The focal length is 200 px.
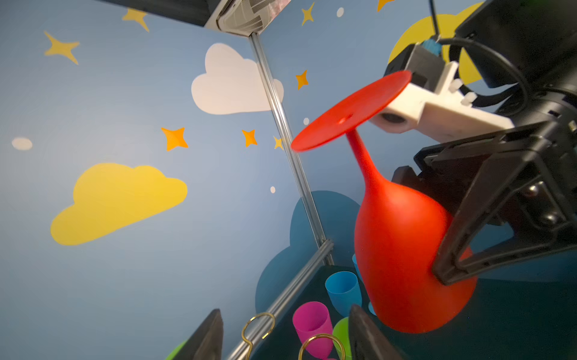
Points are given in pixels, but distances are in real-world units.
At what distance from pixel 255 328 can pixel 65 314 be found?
424 millimetres

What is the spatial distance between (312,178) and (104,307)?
0.714 m

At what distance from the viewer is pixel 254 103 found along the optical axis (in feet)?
2.432

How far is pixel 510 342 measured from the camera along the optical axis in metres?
0.420

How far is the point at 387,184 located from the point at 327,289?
441 millimetres

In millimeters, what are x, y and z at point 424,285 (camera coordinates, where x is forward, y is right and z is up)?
(134, 93, -52)

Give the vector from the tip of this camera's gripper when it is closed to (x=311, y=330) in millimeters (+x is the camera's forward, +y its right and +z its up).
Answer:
(382, 66, -234)

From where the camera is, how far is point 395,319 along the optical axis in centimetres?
15.1

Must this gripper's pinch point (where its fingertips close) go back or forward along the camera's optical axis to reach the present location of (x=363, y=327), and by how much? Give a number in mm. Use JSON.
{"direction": "back", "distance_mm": 19}

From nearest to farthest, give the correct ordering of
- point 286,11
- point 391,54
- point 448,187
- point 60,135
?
1. point 448,187
2. point 60,135
3. point 391,54
4. point 286,11

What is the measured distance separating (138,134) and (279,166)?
46.3 centimetres

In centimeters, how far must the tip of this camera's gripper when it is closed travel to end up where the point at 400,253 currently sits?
8.9

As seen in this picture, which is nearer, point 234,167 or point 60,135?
point 60,135

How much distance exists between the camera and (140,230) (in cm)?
44.8

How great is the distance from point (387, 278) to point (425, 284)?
22mm

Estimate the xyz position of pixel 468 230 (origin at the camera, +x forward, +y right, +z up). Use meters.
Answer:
(0.124, 0.114, -0.017)

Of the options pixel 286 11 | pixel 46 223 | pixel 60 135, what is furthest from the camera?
pixel 286 11

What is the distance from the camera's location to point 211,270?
0.556 metres

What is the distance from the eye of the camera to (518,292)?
1.666 ft

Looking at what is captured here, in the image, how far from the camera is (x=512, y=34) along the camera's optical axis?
15.1cm

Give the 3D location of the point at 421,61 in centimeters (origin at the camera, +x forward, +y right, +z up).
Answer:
(12.9, 8.8, 8.2)

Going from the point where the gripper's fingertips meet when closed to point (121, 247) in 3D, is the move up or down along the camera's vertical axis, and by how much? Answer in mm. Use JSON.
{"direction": "down", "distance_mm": 40}

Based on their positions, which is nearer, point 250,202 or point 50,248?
point 50,248

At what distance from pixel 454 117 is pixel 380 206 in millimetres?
82

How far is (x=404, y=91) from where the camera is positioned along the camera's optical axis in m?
0.136

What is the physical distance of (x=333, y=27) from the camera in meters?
0.617

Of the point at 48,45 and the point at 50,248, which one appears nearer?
the point at 50,248
